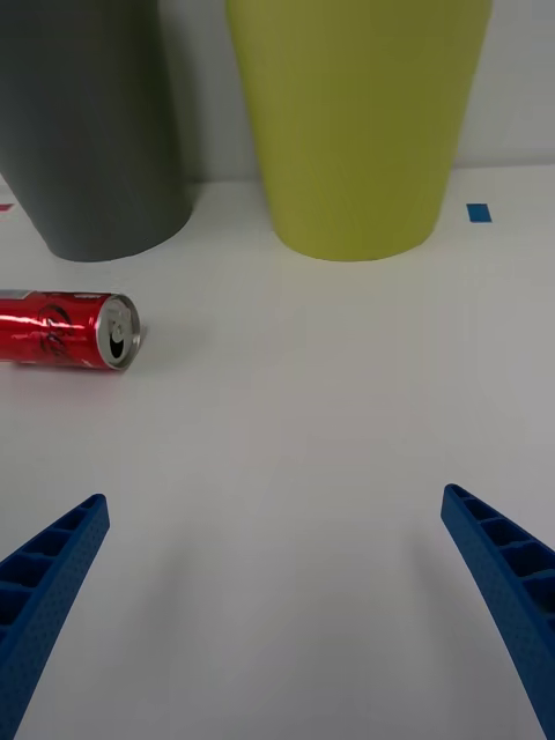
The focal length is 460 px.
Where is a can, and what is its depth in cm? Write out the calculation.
Pixel: (67, 328)
Endpoints: (70, 367), (71, 293)
Apparent size = sqrt((71 - 70)**2 + (367 - 293)**2) = 74 px
True size ~ 5.1 cm
Distance from the camera = focal length * true size / apparent size = 460 * 5.1 / 74 = 31.7 cm
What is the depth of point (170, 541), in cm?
23.2
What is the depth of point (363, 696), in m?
0.178
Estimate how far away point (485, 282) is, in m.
0.352
